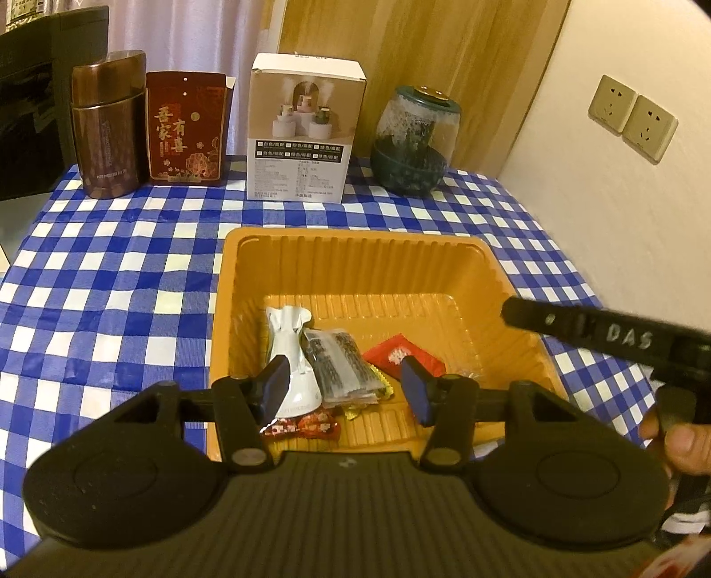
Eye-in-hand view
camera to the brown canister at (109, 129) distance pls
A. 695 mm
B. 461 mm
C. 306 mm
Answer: C
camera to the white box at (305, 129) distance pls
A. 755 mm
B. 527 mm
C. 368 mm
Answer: C
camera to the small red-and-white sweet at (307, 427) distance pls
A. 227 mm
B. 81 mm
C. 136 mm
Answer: A
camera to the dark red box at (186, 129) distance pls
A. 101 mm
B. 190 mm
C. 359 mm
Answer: C
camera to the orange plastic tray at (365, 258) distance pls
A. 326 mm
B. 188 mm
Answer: A
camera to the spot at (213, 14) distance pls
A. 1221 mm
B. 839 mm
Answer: B
